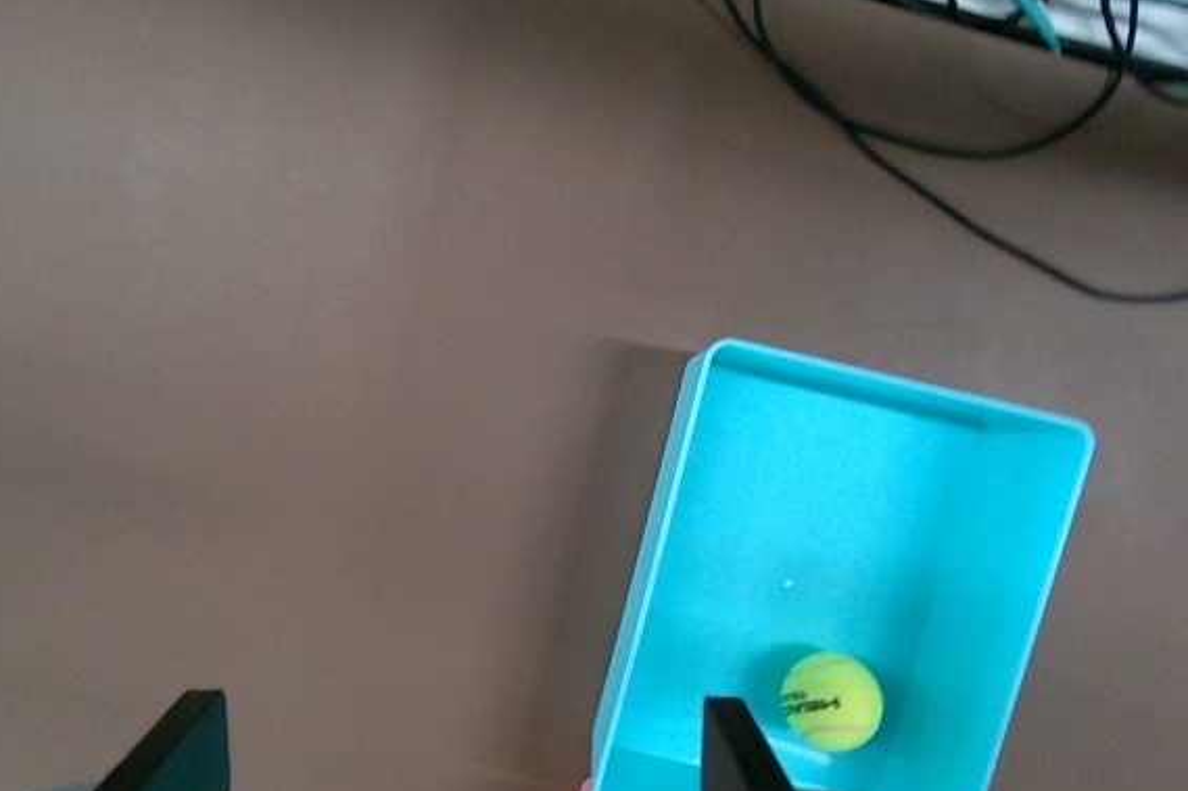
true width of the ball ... 6.7 cm
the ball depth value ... 53.9 cm
